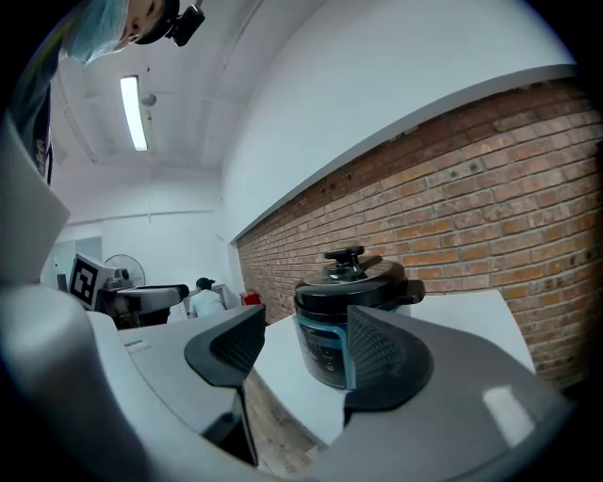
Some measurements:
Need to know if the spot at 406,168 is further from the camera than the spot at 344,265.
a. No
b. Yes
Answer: b
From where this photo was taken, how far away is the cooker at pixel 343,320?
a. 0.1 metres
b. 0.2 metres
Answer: b
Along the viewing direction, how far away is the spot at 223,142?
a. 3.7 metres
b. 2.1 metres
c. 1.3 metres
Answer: b
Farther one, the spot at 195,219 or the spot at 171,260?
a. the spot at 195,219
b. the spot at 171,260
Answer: a
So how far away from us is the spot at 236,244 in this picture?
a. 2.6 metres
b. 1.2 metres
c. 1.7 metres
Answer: a
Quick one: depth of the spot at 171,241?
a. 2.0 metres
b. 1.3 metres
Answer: a
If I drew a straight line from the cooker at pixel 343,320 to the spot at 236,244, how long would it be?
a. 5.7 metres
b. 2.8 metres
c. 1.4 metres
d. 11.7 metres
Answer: b
